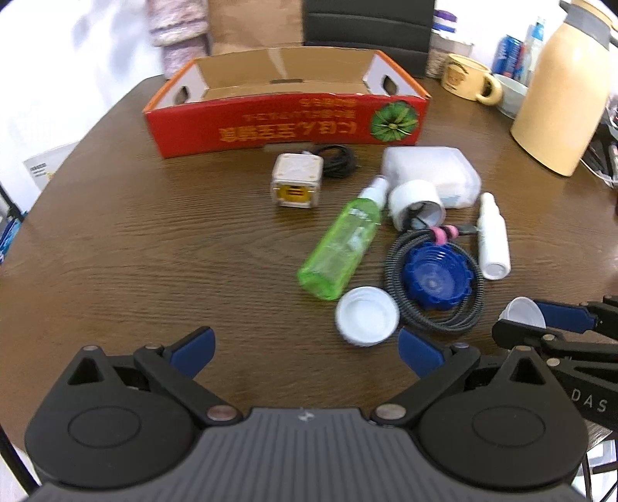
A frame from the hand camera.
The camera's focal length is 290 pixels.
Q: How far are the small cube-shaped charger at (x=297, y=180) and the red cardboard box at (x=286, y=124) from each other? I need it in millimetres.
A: 103 millimetres
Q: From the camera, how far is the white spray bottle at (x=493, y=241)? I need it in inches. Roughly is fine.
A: 8 inches
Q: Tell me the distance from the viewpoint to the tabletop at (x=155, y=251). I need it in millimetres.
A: 235 millimetres
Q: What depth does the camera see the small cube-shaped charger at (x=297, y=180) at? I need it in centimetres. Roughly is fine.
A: 24 centimetres
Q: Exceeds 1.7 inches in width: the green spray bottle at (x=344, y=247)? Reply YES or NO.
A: NO
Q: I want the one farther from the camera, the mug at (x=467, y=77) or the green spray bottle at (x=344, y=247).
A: The mug
